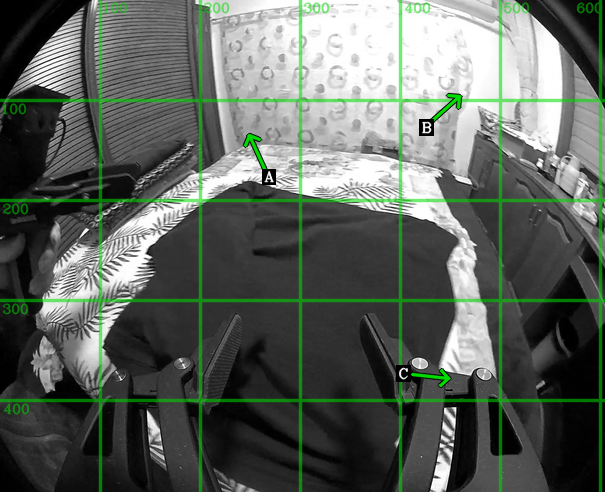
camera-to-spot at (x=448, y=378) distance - 0.07 m
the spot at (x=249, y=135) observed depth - 2.03 m
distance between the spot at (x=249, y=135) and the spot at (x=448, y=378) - 2.37 m
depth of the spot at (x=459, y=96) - 1.27 m
